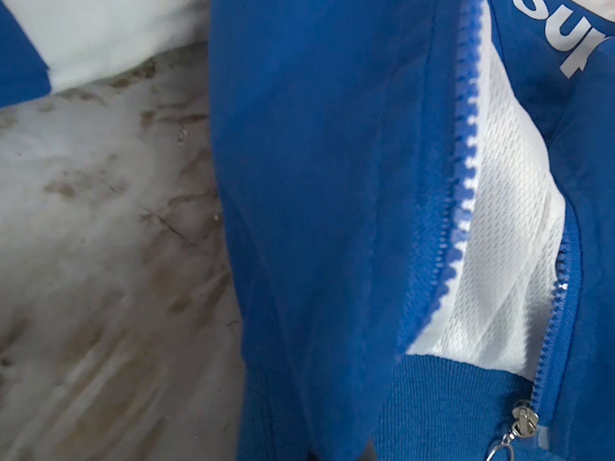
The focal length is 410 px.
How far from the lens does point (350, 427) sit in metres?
0.076

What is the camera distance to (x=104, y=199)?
0.407 ft

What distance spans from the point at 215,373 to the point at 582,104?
0.195 metres

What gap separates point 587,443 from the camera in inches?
6.27

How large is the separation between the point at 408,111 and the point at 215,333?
0.087 metres

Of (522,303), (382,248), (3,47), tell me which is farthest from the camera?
(522,303)

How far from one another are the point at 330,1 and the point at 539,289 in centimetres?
12.2

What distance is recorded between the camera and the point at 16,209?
113 millimetres

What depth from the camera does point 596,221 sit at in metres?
0.155

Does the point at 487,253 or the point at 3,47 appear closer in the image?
the point at 3,47

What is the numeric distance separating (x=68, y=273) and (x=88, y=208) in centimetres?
1.8

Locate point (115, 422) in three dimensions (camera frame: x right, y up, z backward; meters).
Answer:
(-0.051, -0.048, -0.114)

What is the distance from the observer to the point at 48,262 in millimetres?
114

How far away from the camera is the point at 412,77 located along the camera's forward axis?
90 mm

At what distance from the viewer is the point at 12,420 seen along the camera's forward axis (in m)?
0.104

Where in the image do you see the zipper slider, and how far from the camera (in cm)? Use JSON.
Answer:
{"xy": [516, 426], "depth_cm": 17.3}

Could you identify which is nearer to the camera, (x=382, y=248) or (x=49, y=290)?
(x=382, y=248)

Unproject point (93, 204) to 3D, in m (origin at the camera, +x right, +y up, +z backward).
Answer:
(-0.061, 0.007, -0.122)
